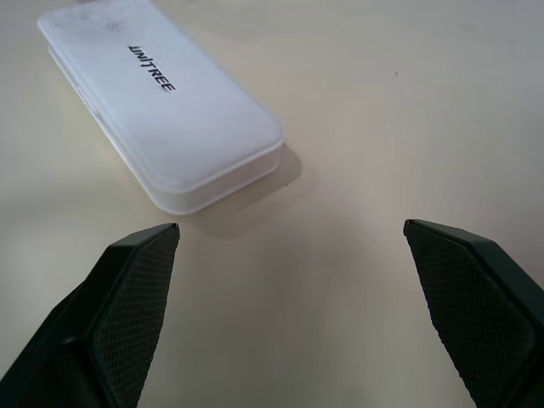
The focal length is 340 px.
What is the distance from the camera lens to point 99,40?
0.18 metres

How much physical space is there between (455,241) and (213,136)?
0.365ft

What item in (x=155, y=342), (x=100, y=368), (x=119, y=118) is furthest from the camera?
(x=119, y=118)

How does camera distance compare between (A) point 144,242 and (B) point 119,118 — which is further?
(B) point 119,118

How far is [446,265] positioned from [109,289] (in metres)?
0.07

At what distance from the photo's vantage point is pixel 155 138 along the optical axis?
0.490 ft

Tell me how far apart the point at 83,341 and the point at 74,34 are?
19.1cm

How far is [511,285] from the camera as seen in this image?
0.06 metres

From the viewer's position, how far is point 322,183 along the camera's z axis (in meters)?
0.18

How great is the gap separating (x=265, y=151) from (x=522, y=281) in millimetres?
114

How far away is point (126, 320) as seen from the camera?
65mm

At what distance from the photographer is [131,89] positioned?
0.542 feet

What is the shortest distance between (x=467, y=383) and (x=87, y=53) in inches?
8.28

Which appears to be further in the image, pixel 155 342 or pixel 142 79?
pixel 142 79

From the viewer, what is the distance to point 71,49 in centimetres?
17.7

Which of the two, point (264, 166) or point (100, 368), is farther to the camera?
point (264, 166)

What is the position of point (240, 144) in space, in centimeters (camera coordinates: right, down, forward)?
(-1.3, -2.7, 15.4)

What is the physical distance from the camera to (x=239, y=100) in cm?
17.1

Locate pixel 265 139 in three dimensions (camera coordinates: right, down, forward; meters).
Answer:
(-0.001, -0.030, 0.157)

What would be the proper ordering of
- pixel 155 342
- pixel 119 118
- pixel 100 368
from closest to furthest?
pixel 100 368, pixel 155 342, pixel 119 118

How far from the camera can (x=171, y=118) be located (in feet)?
0.52

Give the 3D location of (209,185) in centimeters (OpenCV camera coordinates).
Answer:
(-2.6, -0.8, 14.8)

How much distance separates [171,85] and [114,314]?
139 mm
